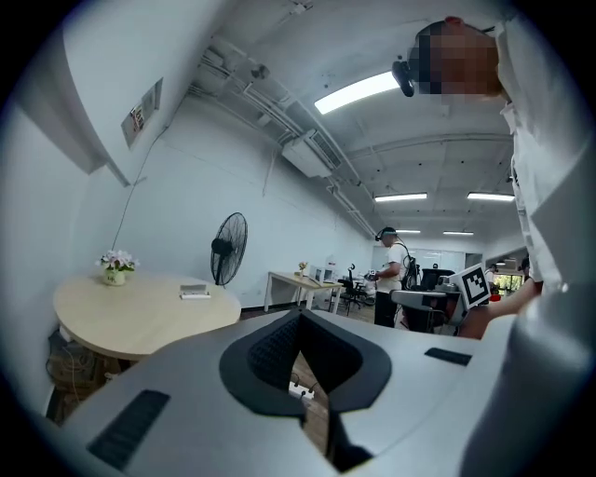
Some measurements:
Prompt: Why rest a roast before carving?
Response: Resting lets the juices settle so the meat stays moist when cut.

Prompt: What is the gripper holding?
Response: The gripper doesn't appear to be holding anything.

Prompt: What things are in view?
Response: Tables, potted flowers, a black fan, people, ceiling lights, a black-and-white marker

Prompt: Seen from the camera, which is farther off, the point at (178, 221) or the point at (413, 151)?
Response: the point at (413, 151)

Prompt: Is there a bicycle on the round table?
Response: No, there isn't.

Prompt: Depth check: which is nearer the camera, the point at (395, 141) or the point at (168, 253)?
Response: the point at (168, 253)

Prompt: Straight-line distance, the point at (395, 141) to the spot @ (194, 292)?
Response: about 3.98m

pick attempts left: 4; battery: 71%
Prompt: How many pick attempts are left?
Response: 4 attempts

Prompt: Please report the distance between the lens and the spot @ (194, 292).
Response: about 0.73m

